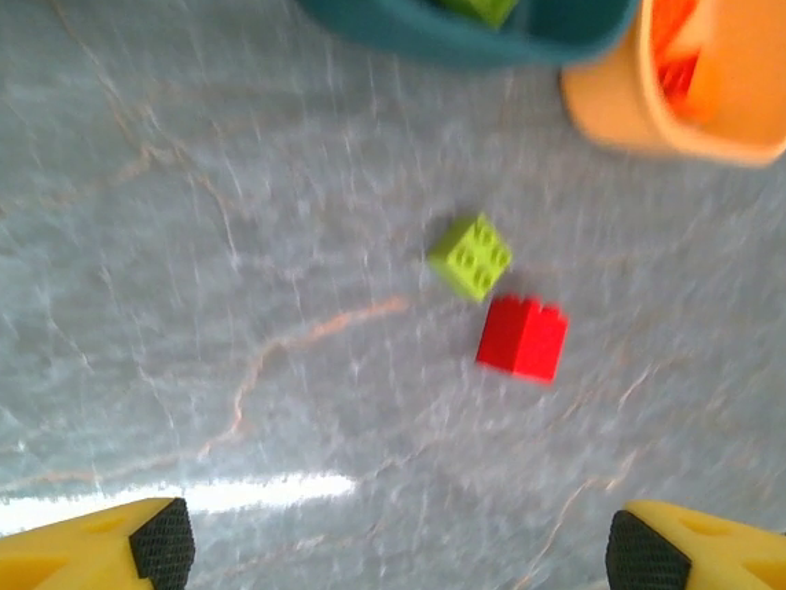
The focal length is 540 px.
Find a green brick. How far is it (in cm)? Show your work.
Location: (472, 255)
Edges: (449, 282), (495, 230)
Apparent size = √((495 − 449)² + (282 − 230)²) = 69 px
Real size ≈ 3.6 cm
Depth = focal length × real size / apparent size = 540 × 3.6 / 69 = 28.2 cm
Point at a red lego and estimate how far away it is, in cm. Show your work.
Location: (524, 336)
Edges: (485, 326), (561, 347)
Apparent size = √((561 − 485)² + (347 − 326)²) = 79 px
Real size ≈ 4.3 cm
Depth = focal length × real size / apparent size = 540 × 4.3 / 79 = 29.4 cm
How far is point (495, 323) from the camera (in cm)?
30.0
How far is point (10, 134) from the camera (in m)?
0.188
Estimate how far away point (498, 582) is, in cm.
34.5
